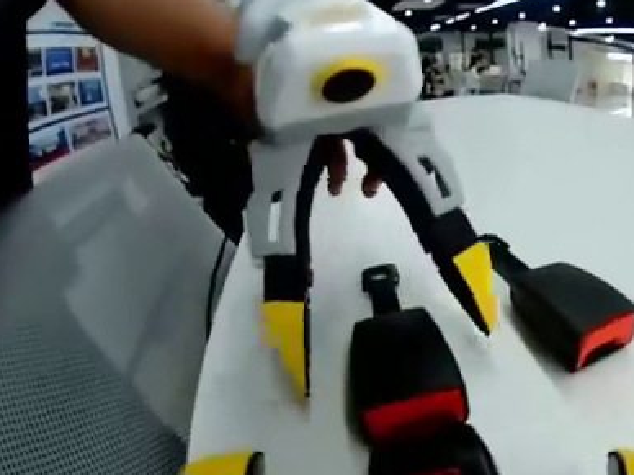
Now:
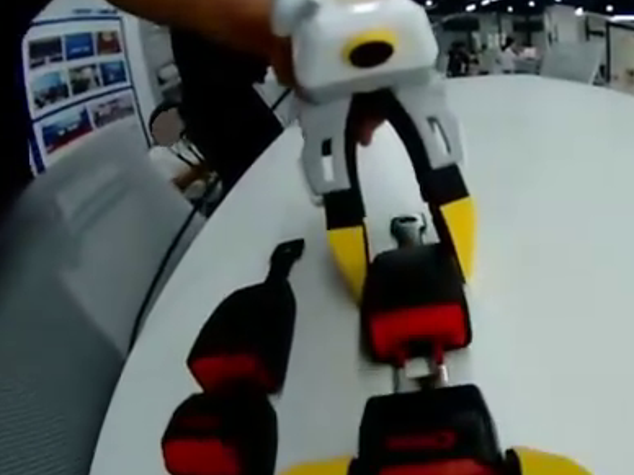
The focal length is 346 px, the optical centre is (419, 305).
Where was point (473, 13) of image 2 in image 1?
[436, 33]
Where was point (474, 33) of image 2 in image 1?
[437, 53]
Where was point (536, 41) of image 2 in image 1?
[500, 59]
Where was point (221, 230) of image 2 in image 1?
hidden
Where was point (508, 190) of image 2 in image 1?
[567, 213]
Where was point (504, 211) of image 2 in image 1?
[575, 233]
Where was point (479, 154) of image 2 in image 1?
[517, 177]
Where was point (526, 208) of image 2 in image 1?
[592, 230]
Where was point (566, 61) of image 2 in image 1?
[543, 79]
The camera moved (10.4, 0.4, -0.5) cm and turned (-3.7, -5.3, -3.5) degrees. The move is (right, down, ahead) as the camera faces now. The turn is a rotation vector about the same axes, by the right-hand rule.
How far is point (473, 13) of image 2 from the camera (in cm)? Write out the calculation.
Same point in image 1: (436, 33)
Lens distortion: too large to triangulate
Depth ≈ 453.1 cm
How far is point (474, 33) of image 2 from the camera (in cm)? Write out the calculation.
Same point in image 1: (437, 53)
Lens distortion: too large to triangulate
Depth ≈ 460.9 cm
